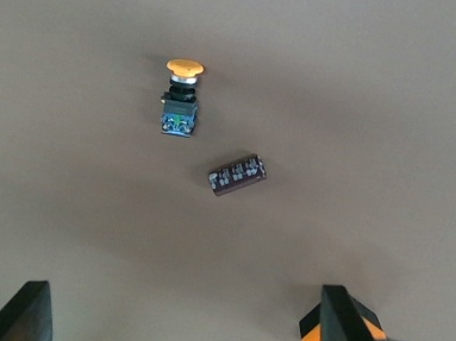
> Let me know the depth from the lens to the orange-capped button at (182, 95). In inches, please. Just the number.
19.4
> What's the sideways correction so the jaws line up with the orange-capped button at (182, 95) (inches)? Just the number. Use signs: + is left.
1.1
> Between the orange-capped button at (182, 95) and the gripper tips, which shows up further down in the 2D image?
the gripper tips
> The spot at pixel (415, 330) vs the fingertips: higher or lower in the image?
lower
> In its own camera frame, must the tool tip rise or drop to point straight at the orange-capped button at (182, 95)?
up
